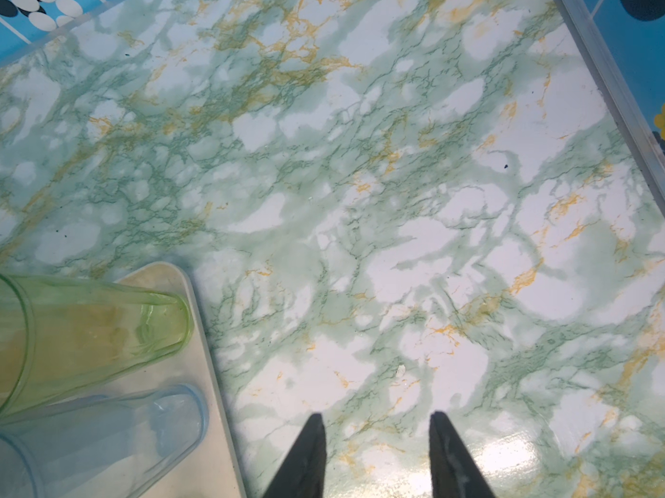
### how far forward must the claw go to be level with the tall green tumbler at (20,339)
Approx. 2.8 in.

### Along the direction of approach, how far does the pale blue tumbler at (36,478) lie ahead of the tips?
Approx. 1.5 in.

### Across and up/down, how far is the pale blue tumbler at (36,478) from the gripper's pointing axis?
Left: 7.0 in, down: 3.6 in.

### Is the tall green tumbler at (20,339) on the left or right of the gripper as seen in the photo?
Left.

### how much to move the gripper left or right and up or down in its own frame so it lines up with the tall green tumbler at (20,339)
Left: 7.4 in, down: 1.2 in.

